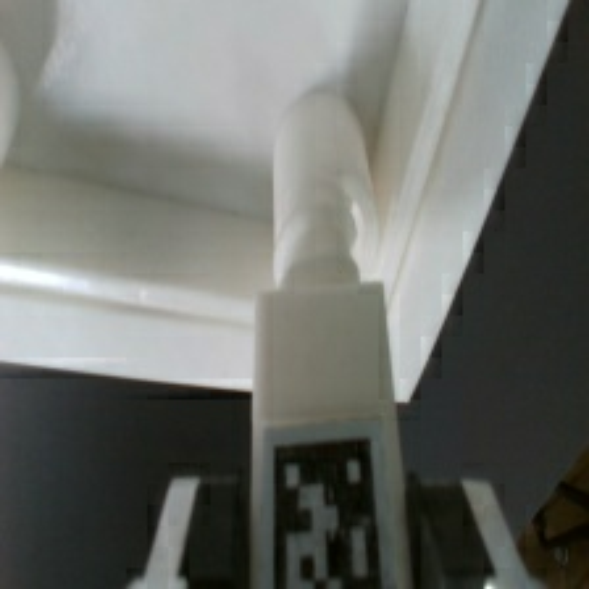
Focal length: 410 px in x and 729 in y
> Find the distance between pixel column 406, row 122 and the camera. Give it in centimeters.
approx. 12.7 centimeters
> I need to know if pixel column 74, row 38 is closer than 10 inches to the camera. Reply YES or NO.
YES
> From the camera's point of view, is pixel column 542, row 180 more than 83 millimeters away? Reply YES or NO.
YES
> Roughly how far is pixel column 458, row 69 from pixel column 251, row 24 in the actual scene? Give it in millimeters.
approx. 62 millimeters
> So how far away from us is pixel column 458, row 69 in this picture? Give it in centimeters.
approx. 10.9 centimeters
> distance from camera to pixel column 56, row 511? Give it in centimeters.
approx. 24.3 centimeters
